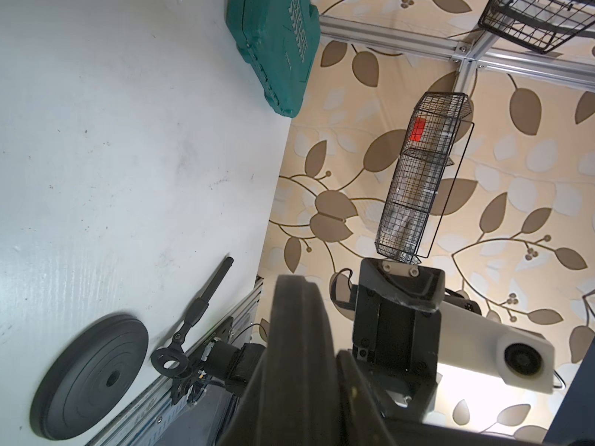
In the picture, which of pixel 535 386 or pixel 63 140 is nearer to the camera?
pixel 535 386

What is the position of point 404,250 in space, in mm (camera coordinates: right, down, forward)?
(276, 66, 626)

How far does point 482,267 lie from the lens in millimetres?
676

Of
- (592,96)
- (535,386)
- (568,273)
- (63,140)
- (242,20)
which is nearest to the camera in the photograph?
(535,386)

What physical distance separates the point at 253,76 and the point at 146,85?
0.746 feet

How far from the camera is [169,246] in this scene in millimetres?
346

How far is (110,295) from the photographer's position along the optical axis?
0.907ft

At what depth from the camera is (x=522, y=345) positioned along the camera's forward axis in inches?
7.23

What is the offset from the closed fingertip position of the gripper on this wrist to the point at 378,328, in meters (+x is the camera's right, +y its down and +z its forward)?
(0.067, 0.036, 0.121)

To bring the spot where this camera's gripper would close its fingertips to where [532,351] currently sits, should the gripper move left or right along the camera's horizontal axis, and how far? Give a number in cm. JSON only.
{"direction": "right", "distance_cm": 17.7}

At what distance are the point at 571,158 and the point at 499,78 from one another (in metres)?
0.260

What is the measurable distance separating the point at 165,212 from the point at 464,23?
712 mm

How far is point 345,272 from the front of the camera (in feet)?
2.563

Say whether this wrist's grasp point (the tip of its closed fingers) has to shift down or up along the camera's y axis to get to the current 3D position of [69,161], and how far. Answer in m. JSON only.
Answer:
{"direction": "up", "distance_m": 0.097}

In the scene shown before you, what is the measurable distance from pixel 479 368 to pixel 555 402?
83.4cm

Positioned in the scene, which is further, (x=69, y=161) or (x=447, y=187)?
(x=447, y=187)

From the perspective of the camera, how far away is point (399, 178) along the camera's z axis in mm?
624

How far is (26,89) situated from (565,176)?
0.962 m

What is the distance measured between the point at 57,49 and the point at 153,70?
8.3cm

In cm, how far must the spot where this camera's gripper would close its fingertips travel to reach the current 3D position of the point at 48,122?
23.5

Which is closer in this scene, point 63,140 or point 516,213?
point 63,140

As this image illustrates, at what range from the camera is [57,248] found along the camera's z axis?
0.703 ft

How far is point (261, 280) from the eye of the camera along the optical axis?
0.828 m

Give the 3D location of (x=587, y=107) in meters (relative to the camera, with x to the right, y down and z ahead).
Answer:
(0.707, -0.265, 0.575)

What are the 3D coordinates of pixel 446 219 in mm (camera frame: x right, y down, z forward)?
(420, -8, 684)

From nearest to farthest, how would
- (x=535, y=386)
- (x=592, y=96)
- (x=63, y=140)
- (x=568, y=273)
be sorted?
(x=535, y=386) < (x=63, y=140) < (x=592, y=96) < (x=568, y=273)

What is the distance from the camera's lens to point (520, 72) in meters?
0.595
